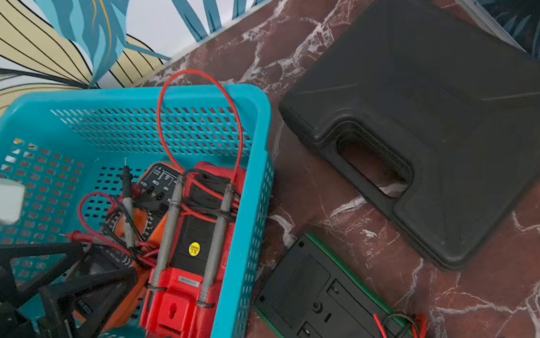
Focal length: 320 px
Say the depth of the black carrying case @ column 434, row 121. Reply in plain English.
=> Roughly 10.5 inches from the viewpoint.
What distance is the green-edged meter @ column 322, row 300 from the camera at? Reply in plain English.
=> About 11.6 inches.
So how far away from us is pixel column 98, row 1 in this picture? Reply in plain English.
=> Approximately 18.8 inches.
